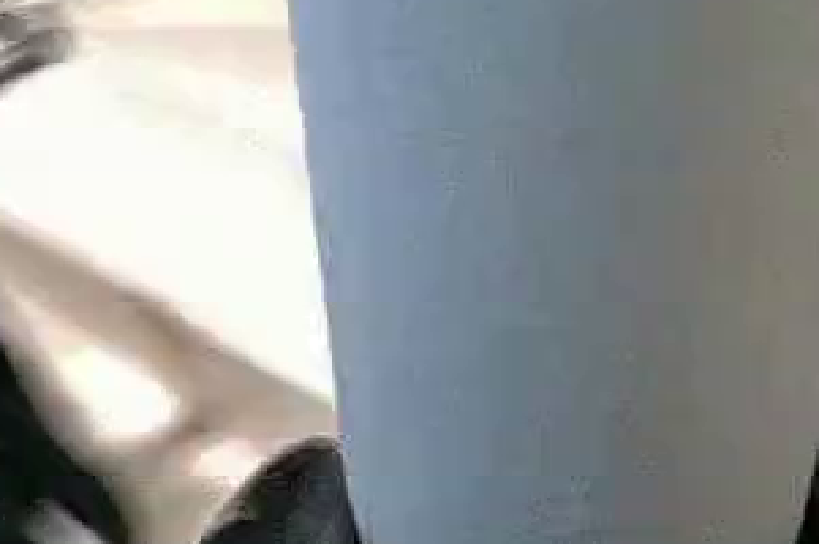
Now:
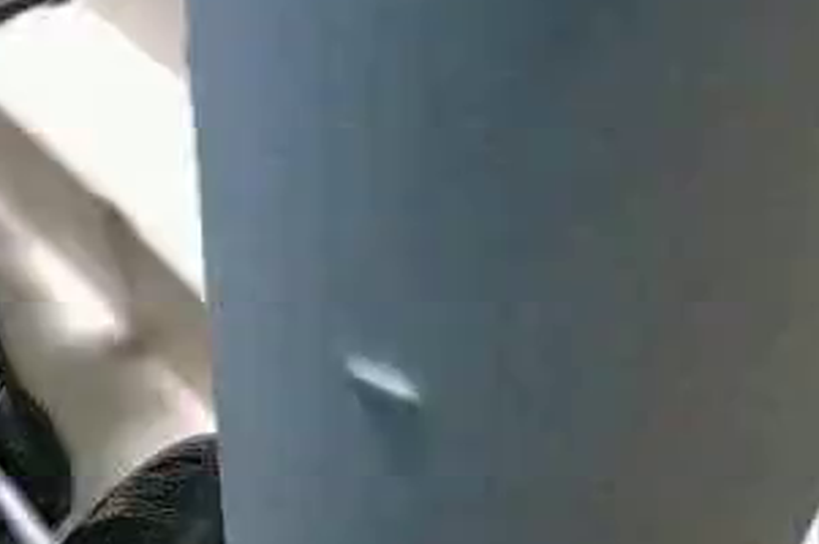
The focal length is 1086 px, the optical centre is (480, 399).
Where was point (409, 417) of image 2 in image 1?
moved
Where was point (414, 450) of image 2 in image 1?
moved
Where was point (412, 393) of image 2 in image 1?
moved
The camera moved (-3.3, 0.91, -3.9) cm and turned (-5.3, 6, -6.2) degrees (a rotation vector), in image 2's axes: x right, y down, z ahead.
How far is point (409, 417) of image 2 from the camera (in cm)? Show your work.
In image 1: it moved, so can't triangulate
Estimated depth ≈ 5.5 cm
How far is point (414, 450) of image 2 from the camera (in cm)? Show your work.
In image 1: it moved, so can't triangulate
Estimated depth ≈ 5.6 cm
